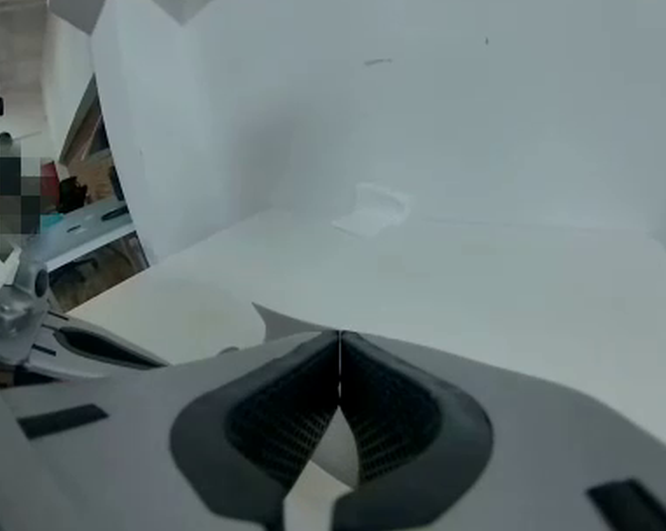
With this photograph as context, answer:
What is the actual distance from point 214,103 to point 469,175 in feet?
2.148

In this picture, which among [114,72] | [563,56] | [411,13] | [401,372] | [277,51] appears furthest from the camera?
[114,72]

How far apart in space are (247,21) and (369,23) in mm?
309

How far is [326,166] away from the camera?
1.639 ft

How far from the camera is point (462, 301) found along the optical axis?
27.6 centimetres

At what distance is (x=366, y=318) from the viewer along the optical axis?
29.1cm

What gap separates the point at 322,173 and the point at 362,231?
0.525 ft

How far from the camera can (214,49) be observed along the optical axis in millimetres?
493

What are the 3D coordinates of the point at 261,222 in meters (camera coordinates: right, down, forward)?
(-0.162, -0.093, 0.582)

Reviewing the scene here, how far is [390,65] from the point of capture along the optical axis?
0.326 metres

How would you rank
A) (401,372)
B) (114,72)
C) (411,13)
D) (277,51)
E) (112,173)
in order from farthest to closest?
(112,173)
(114,72)
(277,51)
(411,13)
(401,372)

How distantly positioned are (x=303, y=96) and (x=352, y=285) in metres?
0.372

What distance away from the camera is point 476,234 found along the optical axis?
0.367 meters

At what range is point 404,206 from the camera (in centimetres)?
44.9

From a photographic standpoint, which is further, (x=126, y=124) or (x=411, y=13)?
(x=126, y=124)

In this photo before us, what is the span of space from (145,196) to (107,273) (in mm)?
2091

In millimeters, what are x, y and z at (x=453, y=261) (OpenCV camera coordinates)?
(160, -1, 335)

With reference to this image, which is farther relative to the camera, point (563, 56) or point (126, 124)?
point (126, 124)

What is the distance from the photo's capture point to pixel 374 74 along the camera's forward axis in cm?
34.7

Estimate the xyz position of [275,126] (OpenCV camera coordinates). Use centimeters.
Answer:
(-13.1, -29.7, 51.5)

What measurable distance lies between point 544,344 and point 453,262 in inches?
6.11

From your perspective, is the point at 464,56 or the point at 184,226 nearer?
the point at 464,56

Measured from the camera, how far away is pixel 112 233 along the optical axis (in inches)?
35.56
